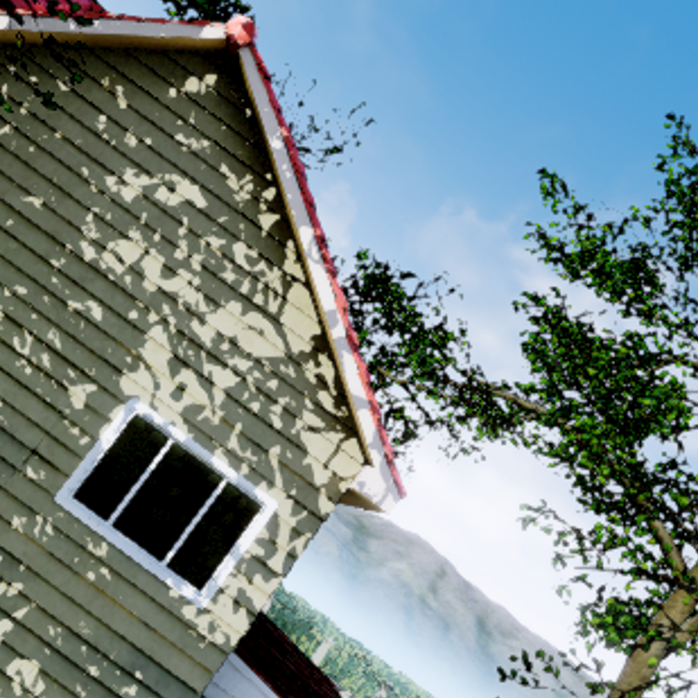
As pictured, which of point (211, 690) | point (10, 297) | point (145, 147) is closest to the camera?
point (10, 297)

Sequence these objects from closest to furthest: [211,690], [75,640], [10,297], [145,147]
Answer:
1. [75,640]
2. [10,297]
3. [145,147]
4. [211,690]

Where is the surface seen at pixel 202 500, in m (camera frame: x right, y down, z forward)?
(-1.64, 1.68, 7.72)

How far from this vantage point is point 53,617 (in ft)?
23.6

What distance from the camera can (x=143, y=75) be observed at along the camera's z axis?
8444 millimetres

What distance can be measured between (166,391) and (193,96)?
3.45 m

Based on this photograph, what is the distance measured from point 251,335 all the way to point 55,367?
7.17 ft

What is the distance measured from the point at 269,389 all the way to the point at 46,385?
245 centimetres

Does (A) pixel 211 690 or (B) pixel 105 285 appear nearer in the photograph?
(B) pixel 105 285

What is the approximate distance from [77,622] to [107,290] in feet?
11.9

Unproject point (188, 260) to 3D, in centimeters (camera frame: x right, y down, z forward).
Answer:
(-184, -97, 813)

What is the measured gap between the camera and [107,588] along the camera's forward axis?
7333mm

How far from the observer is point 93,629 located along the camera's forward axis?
7.24m

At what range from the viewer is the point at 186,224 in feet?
26.9

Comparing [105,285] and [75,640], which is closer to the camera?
[75,640]

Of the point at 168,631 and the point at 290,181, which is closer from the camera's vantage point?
the point at 168,631

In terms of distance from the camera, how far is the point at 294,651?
46.0 feet

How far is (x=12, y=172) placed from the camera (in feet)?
26.2

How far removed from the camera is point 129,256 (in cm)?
803

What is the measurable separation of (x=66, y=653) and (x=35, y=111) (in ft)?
19.7

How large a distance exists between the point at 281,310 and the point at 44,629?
169 inches

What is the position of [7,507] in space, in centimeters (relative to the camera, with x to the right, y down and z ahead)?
(-367, 170, 733)

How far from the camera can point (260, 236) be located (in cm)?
831
